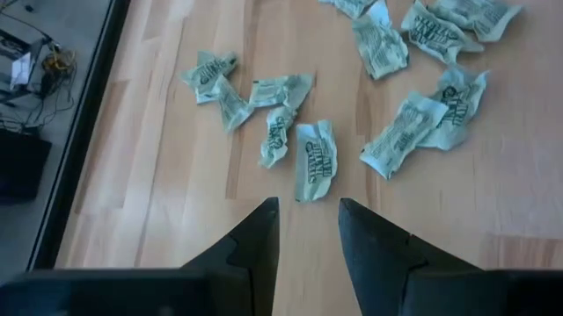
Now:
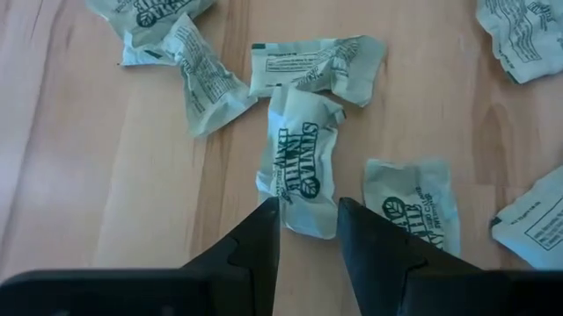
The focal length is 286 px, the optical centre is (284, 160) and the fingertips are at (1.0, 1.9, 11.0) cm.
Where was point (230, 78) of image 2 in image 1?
[242, 101]
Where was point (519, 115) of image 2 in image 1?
[379, 96]
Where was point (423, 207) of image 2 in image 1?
[321, 144]
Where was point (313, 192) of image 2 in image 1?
[279, 146]
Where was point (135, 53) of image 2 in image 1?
[201, 97]
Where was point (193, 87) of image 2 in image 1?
[225, 108]
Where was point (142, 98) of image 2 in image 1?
[204, 119]
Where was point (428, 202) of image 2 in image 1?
[323, 141]
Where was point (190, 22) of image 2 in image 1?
[223, 78]
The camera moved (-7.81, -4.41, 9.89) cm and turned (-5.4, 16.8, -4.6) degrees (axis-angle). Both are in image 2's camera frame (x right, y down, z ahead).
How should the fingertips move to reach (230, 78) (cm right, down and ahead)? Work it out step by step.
In image 1: (242, 101)
Lens distortion: small
Corrected for the turn = (242, 101) rotated by (5.4, -16.8, 4.6) degrees = (154, 58)
Parallax in x = 154 - 230 = -76 px
Pixels from centre = 154 - 284 = -130 px
Depth = (focal length * move right - pixels from centre * move ahead) / parallax = (286 * (-7.81) - (-130) * 9.89) / (-76) = (-2233.66 - (-1285.7)) / (-76) = -947.96 / (-76) = 12.5 cm
Right of the camera = (x - centre x) * depth / focal length = (230 - 284) * 12.5 / 286 = -2.4 cm
Down from the camera = (y - centre y) * depth / focal length = (78 - 160) * 12.5 / 286 = -3.6 cm
From the fingertips = (right, down, depth) - fingertips = (-2.4, -3.6, 12.5) - (1.0, 1.9, 11.0) = (-3.4, -5.5, 1.5) cm
Between the fingers? no
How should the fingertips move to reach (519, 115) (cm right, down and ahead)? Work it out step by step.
In image 1: (379, 96)
Lens distortion: small
Corrected for the turn = (379, 96) rotated by (5.4, -16.8, 4.6) degrees = (299, 76)
Parallax in x = 299 - 519 = -220 px
Pixels from centre = 299 - 284 = 15 px
Depth = (focal length * move right - pixels from centre * move ahead) / parallax = (286 * (-7.81) - 15 * 9.89) / (-220) = (-2233.66 - 148.35) / (-220) = -2382.01 / (-220) = 10.8 cm
Right of the camera = (x - centre x) * depth / focal length = (519 - 284) * 10.8 / 286 = 8.9 cm
Down from the camera = (y - centre y) * depth / focal length = (115 - 160) * 10.8 / 286 = -1.7 cm
From the fingertips = (right, down, depth) - fingertips = (8.9, -1.7, 10.8) - (1.0, 1.9, 11.0) = (7.9, -3.6, -0.2) cm
Between the fingers? no
